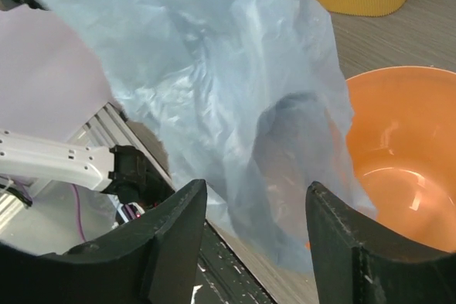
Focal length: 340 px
The depth of the orange bin at (x=451, y=168) is 18.3 inches.
The horizontal offset in the image from the tool tip to the orange bin at (x=451, y=168) is 10.7 inches to the right.
